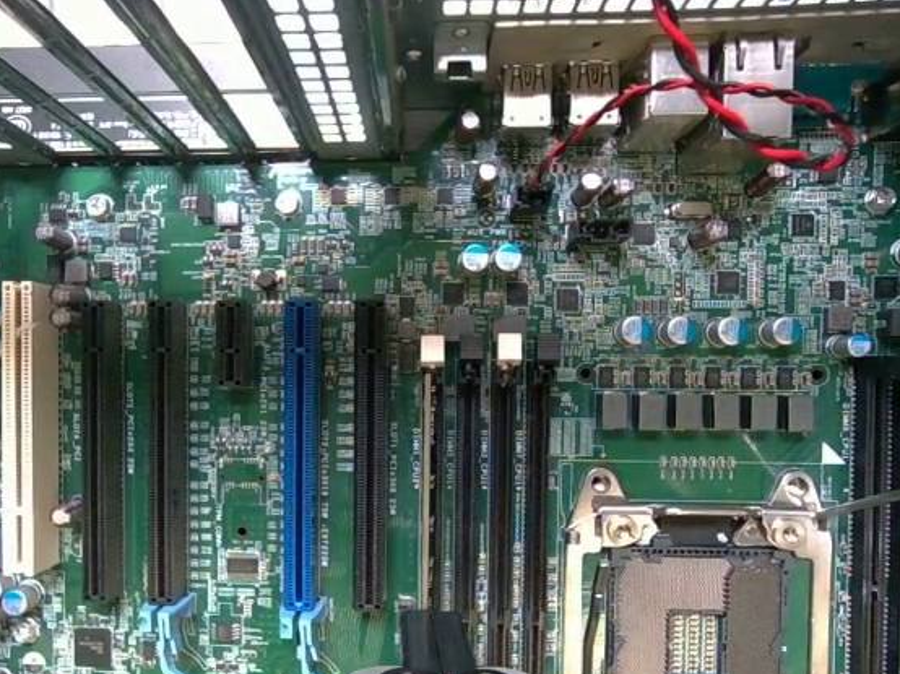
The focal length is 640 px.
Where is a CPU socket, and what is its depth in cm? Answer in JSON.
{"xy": [700, 621], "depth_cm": 18.7}
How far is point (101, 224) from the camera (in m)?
0.196
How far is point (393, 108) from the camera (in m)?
0.164
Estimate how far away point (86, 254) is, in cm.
19.7
